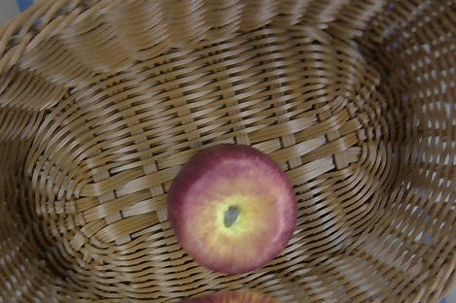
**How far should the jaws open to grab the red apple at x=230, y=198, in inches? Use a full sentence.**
A grasp on the red apple at x=230, y=198 requires a jaw opening of about 2.9 inches.

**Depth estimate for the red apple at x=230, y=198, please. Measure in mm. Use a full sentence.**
Seen from the camera, the red apple at x=230, y=198 lies at a depth of 244 millimeters.

